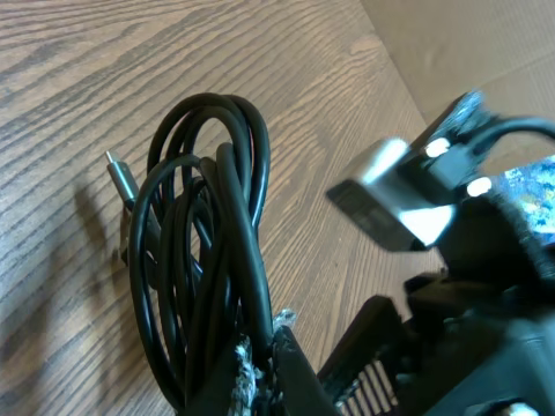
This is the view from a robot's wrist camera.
Which is further into the scene, the spot at pixel (535, 373) or the spot at pixel (332, 112)?
A. the spot at pixel (535, 373)
B. the spot at pixel (332, 112)
B
Which is further into the scene, the spot at pixel (296, 307) or the spot at pixel (281, 154)?
A. the spot at pixel (281, 154)
B. the spot at pixel (296, 307)
A
Which is further into the scene, the spot at pixel (269, 74) or the spot at pixel (323, 106)?
A. the spot at pixel (323, 106)
B. the spot at pixel (269, 74)
A
How far does the camera sit from the spot at pixel (261, 86)?
A. 9.8 in
B. 14.9 in
B
Estimate, in the real 3D scene, the distance from the spot at pixel (269, 74) to the spot at pixel (535, 373).
A. 9.0 in
B. 22.6 in
C. 14.2 in
C
